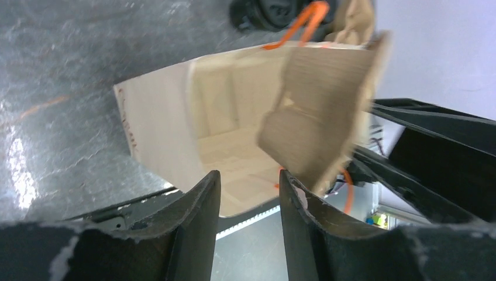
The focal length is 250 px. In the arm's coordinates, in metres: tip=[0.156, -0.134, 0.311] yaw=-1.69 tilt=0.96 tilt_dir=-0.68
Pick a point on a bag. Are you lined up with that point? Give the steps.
Bag: pixel (172, 102)
Spot straight below the gripper: (132, 135)
Offset right in the picture ≈ -0.016 m, ignoring height (the point only appears right of the landing spot because of the viewpoint)
Offset up in the picture ≈ 0.044 m
Picture right, in the arm's axes = (cos(yaw), sin(yaw)) = (cos(-1.69), sin(-1.69)) = (-0.119, -0.993)
Picture up, in the arm's axes = (-sin(yaw), cos(yaw)) = (0.993, -0.119)
Move = offset right × picture right + offset up × picture up = -0.016 × (-0.119, -0.993) + 0.044 × (0.993, -0.119) = (0.046, 0.011) m
New position = tip + move = (0.156, -0.134) + (0.046, 0.011) = (0.202, -0.123) m
Length of the move = √(0.046² + 0.011²) = 0.047 m
Lined up (within 0.02 m)? 0.047 ≥ 0.02, so no
